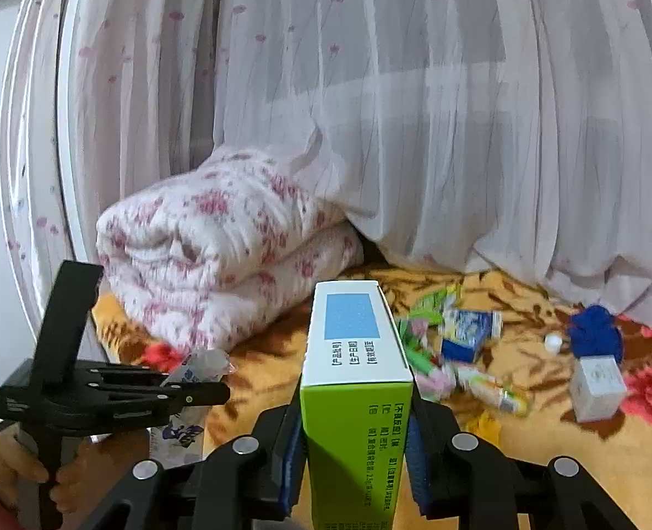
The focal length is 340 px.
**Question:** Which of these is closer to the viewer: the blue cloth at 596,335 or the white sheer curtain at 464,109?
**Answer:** The blue cloth

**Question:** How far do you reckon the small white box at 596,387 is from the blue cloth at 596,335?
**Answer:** Around 135 millimetres

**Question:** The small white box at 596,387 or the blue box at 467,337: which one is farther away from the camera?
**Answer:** The blue box

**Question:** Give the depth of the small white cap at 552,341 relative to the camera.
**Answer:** Around 455 millimetres

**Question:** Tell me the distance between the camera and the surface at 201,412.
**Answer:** Around 234 millimetres

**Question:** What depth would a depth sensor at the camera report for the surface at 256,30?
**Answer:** Around 828 millimetres

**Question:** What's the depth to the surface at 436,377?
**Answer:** Around 380 millimetres

